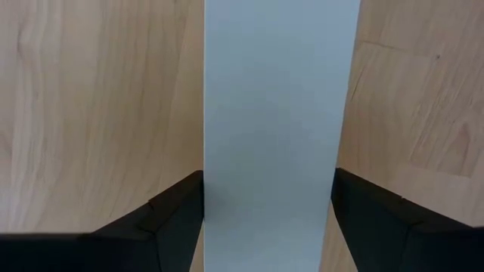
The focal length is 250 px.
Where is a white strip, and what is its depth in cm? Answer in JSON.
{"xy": [280, 41], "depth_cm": 8.1}
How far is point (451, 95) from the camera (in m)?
0.130
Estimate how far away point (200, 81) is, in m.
0.130
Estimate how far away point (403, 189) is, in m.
0.138
